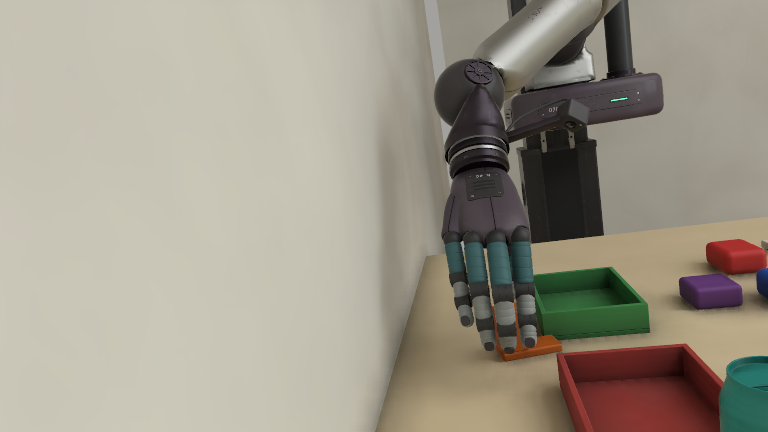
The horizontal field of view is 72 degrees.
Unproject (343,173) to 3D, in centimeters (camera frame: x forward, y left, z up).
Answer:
(42.3, 3.3, 3.4)

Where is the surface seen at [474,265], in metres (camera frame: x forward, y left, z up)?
(0.443, -0.076, -0.042)

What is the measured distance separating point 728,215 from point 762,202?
4.60 inches

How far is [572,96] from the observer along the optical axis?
1.001 metres

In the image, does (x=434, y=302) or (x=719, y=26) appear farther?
(x=719, y=26)

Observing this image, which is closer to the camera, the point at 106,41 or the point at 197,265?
the point at 106,41

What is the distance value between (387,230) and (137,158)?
432mm

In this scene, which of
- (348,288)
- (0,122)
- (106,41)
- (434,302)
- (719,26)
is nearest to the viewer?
(0,122)

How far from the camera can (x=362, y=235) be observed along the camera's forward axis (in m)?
0.462

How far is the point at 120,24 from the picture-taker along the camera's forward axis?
0.165m

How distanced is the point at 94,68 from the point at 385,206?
453 millimetres

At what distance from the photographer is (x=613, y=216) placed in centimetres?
195.4

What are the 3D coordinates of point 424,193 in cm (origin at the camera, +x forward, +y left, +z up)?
(105.9, -8.2, 4.5)

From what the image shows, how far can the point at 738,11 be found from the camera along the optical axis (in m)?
1.770

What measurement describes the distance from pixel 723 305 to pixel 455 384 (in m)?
0.295

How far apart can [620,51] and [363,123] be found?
86.0 centimetres

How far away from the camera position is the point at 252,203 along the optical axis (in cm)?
24.5

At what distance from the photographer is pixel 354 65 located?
0.524 m

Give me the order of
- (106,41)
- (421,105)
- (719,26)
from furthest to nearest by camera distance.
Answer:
(719,26)
(421,105)
(106,41)

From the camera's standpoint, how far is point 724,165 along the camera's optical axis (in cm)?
186.4

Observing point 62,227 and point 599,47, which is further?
point 599,47

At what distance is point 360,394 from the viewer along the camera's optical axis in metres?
0.388

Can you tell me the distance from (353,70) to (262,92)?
256mm
